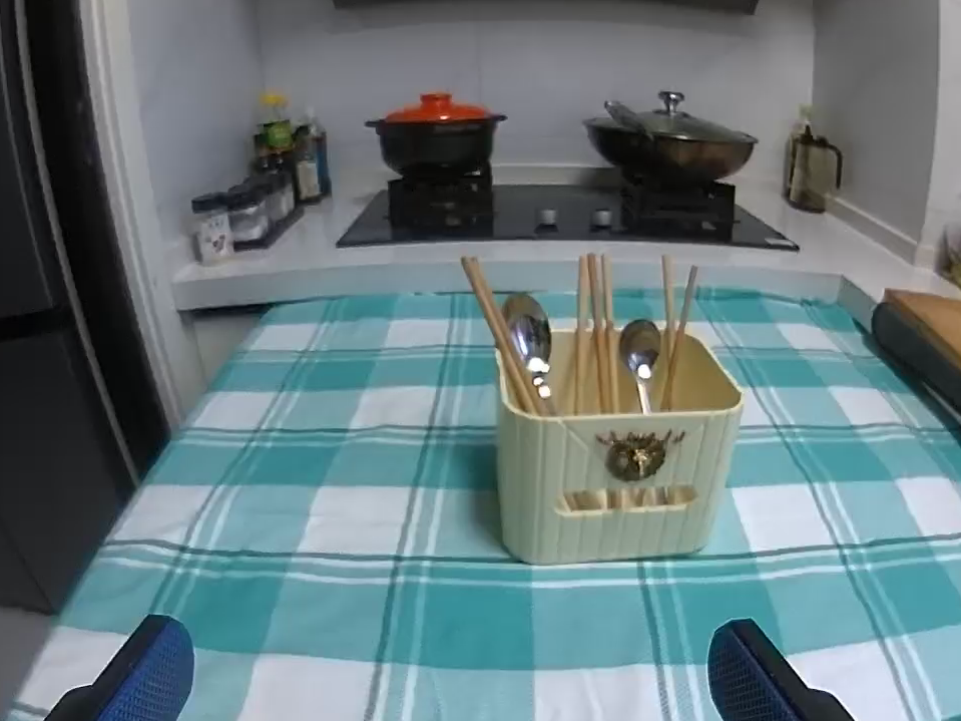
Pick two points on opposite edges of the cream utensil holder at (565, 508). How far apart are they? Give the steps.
Actual size ≈ 15.9 cm
Edge pixels: (497, 460), (734, 441)
Size in the image = sqrt((734 - 497)^2 + (460 - 441)^2) = 238 px
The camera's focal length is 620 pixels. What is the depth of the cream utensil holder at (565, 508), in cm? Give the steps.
Depth = focal length * actual size / size in the image = 620 * 15.9 / 238 = 41.4 cm
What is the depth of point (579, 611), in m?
0.398
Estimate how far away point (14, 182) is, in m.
0.712
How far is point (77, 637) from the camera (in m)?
0.384
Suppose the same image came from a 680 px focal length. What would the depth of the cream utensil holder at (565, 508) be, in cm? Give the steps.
Depth = focal length * actual size / size in the image = 680 * 15.9 / 238 = 45.4 cm
